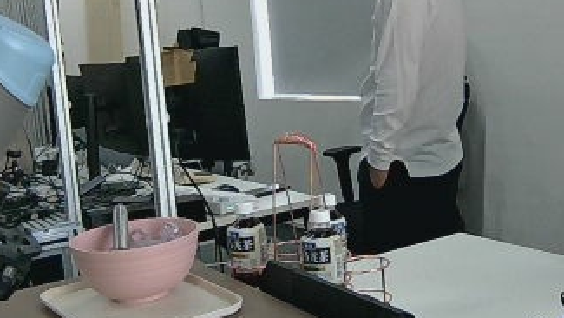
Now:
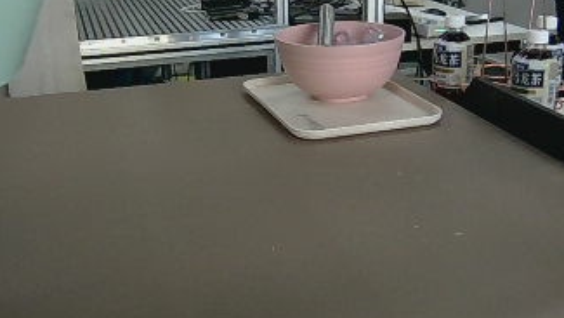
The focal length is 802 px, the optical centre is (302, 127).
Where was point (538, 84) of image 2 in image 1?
[326, 260]
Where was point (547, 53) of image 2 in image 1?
[330, 230]
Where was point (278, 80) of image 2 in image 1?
[76, 287]
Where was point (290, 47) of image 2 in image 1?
[86, 255]
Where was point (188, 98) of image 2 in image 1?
out of view
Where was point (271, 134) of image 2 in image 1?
out of view
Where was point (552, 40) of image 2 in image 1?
[333, 216]
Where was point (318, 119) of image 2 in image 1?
out of view
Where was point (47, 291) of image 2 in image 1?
out of view
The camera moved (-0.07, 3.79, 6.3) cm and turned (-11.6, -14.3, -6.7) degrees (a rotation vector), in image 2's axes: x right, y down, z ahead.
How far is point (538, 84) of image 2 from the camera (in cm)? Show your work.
Match in image 1: (326, 260)
Lens distortion: small
Corrected for the turn = (326, 260) rotated by (11.6, 14.3, 6.7) degrees = (524, 112)
Disparity in y = 112 - 84 = 28 px
Pixels from centre = 112 - 127 = -15 px
Depth = (focal length × move down - pixels from centre × move ahead) / disparity = (802 × 3.79 - (-15) × 6.3) / 28 = (3039.58 - (-94.5)) / 28 = 3134.08 / 28 = 111.9 cm
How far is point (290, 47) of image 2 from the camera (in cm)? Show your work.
Match in image 1: (86, 255)
Lens distortion: small
Corrected for the turn = (86, 255) rotated by (11.6, 14.3, 6.7) degrees = (289, 76)
Disparity in y = 76 - 47 = 29 px
Pixels from centre = 76 - 127 = -51 px
Depth = (focal length × move down - pixels from centre × move ahead) / disparity = (802 × 3.79 - (-51) × 6.3) / 29 = (3039.58 - (-321.3)) / 29 = 3360.88 / 29 = 115.9 cm
